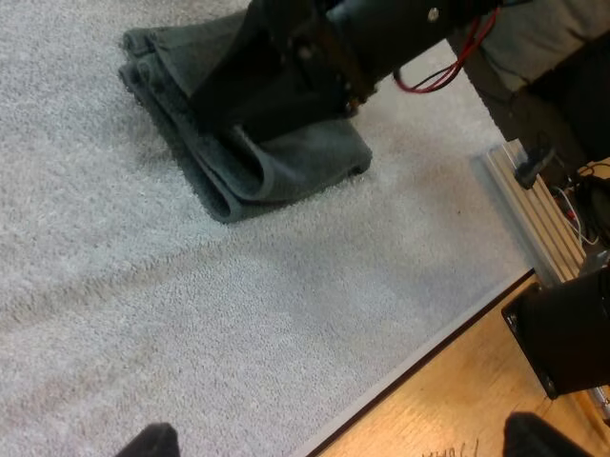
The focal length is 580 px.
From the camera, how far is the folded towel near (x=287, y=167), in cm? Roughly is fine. 39
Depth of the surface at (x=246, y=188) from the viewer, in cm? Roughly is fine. 37
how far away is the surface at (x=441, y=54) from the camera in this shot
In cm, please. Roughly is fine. 60
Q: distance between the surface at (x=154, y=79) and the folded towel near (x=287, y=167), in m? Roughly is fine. 0.10
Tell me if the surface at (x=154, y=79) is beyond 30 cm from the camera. Yes
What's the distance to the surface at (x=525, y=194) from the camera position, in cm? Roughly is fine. 57
